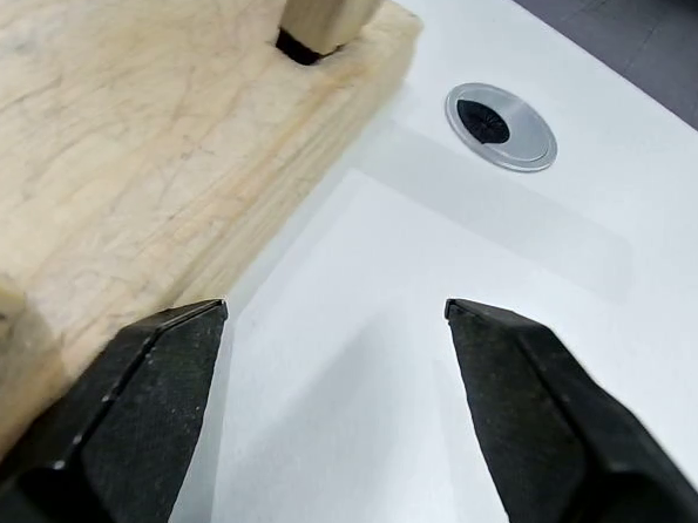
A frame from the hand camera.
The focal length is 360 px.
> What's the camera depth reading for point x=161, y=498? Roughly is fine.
0.06 metres.
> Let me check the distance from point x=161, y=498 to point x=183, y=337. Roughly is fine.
0.03 metres.
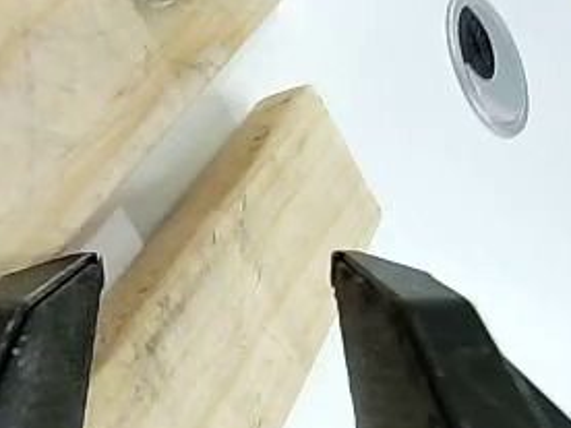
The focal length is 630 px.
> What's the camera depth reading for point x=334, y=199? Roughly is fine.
0.16 metres.
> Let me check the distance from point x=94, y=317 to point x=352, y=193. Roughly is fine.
0.09 metres.
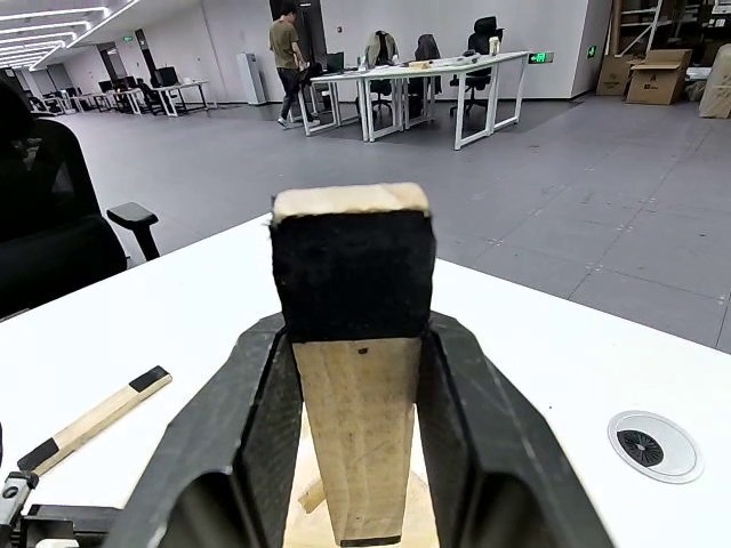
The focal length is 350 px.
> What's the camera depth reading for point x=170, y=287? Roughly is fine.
0.54 metres.
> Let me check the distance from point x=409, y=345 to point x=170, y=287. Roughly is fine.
0.55 metres.
